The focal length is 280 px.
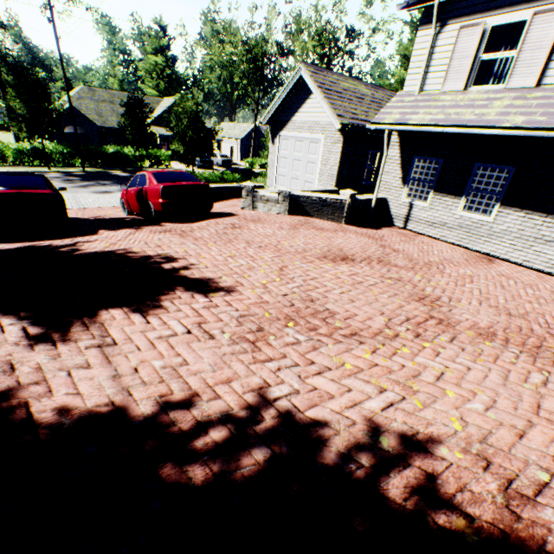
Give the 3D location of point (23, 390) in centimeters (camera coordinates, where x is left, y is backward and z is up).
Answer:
(254, -278, -114)

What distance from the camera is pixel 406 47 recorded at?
21.5 meters

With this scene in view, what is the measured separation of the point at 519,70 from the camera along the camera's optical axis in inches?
288

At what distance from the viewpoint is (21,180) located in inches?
284

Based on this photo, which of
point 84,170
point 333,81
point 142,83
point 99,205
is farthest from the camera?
point 142,83

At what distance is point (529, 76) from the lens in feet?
23.6

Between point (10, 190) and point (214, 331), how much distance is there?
6914 millimetres

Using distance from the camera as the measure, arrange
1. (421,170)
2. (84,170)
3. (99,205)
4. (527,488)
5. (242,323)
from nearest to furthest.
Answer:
(527,488), (242,323), (421,170), (99,205), (84,170)

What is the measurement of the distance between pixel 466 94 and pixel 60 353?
11486 mm

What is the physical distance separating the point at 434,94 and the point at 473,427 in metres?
10.0

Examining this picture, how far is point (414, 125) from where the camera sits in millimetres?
8609

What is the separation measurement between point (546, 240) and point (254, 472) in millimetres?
9754

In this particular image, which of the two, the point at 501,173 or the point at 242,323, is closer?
the point at 242,323

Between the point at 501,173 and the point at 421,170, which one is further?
the point at 421,170

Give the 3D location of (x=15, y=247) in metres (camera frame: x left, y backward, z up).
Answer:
(6.02, -6.36, 0.69)

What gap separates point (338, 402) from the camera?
9.82 feet

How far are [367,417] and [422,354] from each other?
5.22ft

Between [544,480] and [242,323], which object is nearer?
[544,480]

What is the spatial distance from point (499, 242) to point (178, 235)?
951 cm

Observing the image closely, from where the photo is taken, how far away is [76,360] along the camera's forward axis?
3186 mm

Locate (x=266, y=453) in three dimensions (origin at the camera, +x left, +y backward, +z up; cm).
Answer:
(10, -244, -155)

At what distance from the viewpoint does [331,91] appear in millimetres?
12266

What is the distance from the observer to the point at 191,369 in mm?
3215
